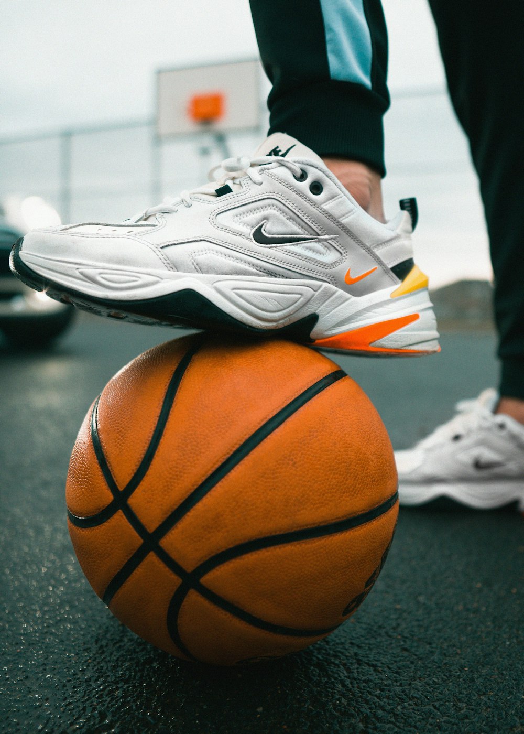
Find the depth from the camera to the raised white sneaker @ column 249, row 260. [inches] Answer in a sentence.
The raised white sneaker @ column 249, row 260 sits 27.1 inches from the camera.
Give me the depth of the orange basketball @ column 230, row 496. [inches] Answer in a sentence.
The z-distance from the camera to the orange basketball @ column 230, row 496 is 23.8 inches.
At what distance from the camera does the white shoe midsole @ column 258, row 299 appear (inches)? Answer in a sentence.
As far as I can tell, the white shoe midsole @ column 258, row 299 is 26.4 inches from the camera.
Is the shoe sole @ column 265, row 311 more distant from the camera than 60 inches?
no
